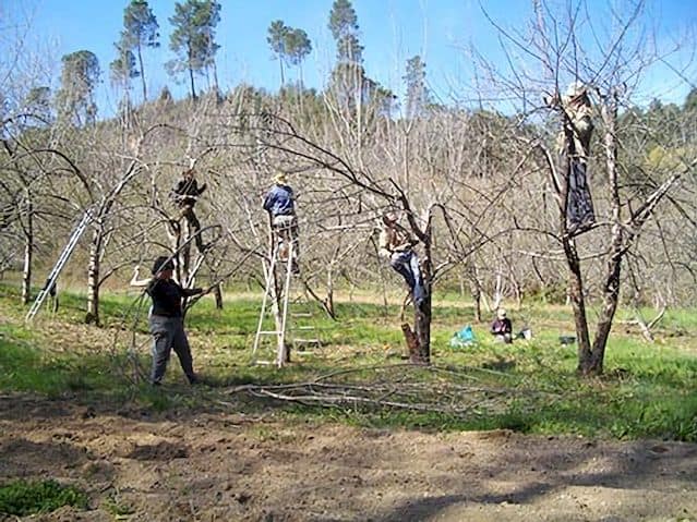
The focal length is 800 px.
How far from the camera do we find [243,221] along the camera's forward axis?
1545 centimetres

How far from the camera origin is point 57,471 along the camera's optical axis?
5.46 metres

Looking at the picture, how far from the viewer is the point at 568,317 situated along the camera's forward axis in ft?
75.2

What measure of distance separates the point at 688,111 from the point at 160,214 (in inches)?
275

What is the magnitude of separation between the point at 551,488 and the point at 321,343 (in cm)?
946

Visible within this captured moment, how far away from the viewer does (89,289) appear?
15933 millimetres

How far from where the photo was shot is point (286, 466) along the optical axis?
18.3 ft

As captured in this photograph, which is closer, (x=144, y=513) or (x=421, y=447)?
(x=144, y=513)

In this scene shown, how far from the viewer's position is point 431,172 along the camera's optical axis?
1514 cm

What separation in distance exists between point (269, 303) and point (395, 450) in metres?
9.81

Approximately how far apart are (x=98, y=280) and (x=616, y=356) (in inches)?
370

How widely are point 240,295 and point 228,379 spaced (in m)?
16.5

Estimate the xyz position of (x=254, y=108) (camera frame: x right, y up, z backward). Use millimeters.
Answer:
(-2538, 4132, -21689)

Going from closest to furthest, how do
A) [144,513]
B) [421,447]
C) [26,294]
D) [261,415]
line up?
[144,513] < [421,447] < [261,415] < [26,294]

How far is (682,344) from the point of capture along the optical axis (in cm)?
1653

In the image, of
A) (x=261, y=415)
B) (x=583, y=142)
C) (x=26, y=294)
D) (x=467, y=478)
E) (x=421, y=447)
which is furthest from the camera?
(x=26, y=294)

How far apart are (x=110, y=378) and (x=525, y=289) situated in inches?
707

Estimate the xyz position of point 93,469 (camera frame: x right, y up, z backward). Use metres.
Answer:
(-1.73, -1.41, -5.43)

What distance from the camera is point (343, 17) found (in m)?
33.1

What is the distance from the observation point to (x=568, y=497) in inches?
186

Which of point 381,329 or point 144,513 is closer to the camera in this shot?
point 144,513

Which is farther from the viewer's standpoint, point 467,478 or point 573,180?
point 573,180

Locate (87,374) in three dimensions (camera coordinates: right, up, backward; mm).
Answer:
(-3151, -1371, -9690)
